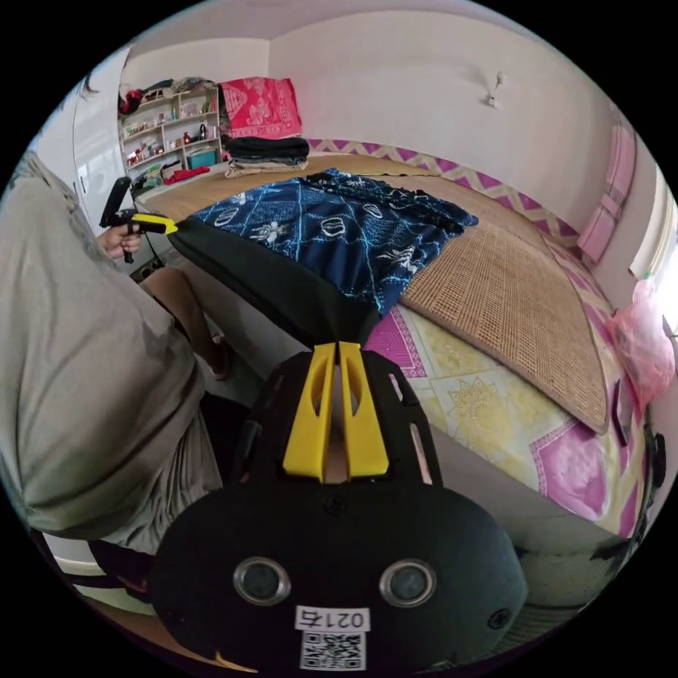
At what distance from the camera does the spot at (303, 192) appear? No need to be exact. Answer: About 55 centimeters.
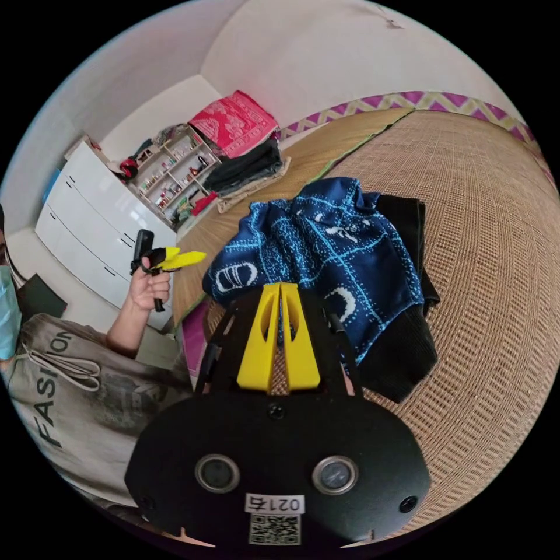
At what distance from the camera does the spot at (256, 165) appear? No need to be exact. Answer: About 67 centimeters.
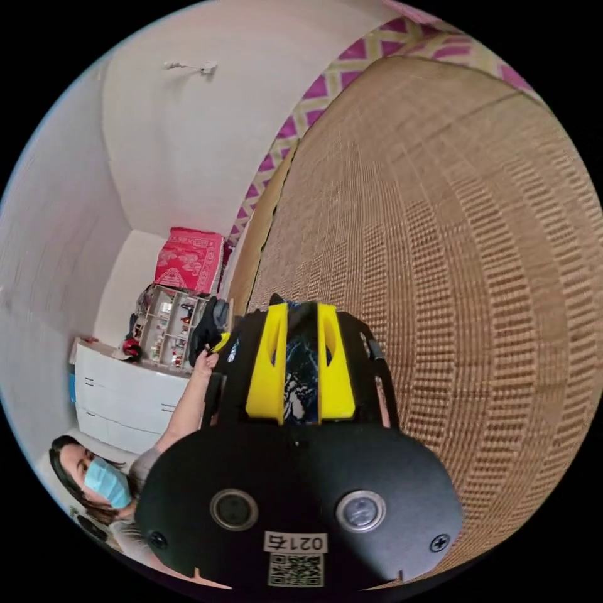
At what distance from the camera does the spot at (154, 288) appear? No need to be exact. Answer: About 231 centimeters.
